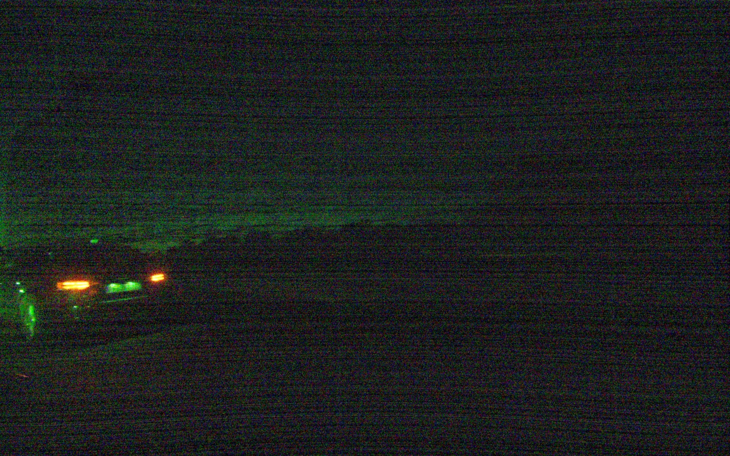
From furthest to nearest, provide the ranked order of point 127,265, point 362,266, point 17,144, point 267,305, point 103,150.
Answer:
point 17,144
point 103,150
point 362,266
point 267,305
point 127,265

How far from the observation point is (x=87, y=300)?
4.90 metres

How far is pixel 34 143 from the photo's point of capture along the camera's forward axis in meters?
45.4

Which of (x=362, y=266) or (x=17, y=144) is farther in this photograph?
(x=17, y=144)

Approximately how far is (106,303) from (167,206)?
24698 millimetres

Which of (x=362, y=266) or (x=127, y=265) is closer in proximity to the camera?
(x=127, y=265)

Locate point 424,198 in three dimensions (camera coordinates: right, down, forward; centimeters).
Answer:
(269, -159, 1700)

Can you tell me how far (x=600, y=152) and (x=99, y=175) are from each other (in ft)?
155

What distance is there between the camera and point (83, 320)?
4922 mm

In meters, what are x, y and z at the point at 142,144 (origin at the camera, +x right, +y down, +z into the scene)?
(-18.95, -7.38, 31.74)

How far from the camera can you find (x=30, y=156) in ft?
148

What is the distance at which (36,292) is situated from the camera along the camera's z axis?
18.0 feet

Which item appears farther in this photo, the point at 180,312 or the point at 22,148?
the point at 22,148

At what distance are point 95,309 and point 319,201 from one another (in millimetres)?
16511

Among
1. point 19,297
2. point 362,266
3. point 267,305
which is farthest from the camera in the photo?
point 362,266

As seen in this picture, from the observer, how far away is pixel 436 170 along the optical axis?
52.7 feet

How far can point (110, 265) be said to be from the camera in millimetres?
5248

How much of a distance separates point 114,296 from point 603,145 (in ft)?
160

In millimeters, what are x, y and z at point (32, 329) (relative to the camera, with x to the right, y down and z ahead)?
(-5574, 1525, 6250)

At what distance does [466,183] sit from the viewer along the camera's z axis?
61.4 ft

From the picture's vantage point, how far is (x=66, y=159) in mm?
37201

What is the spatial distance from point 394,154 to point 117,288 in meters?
14.6

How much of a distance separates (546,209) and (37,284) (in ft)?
131
